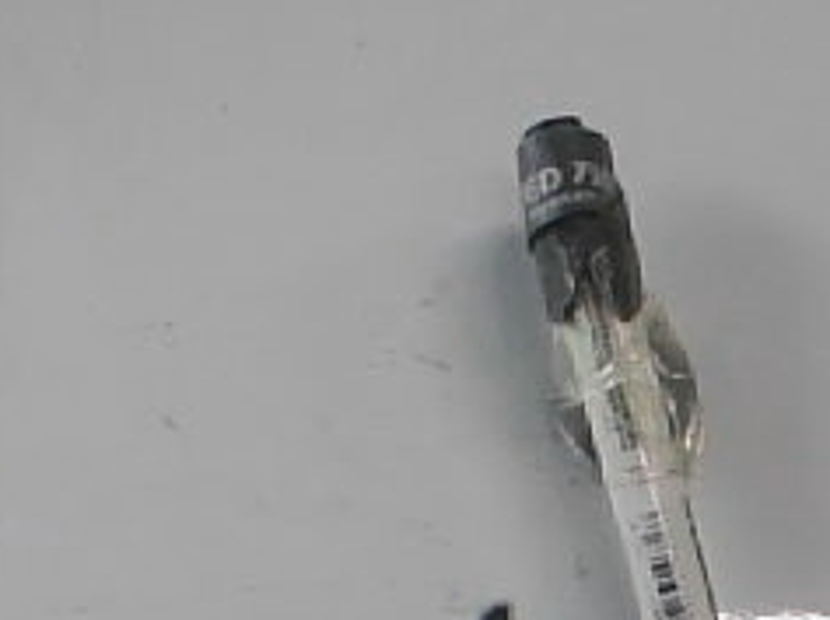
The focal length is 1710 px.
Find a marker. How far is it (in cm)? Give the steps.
Position in the image: (604, 310)
Edge pixels: (601, 468), (689, 444)
Apparent size = √((689 - 601)² + (468 - 444)²) = 91 px
True size ≈ 1.9 cm
Depth = focal length × true size / apparent size = 1710 × 1.9 / 91 = 35.7 cm
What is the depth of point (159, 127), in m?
0.38
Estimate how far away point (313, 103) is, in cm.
37.5
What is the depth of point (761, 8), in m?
0.37
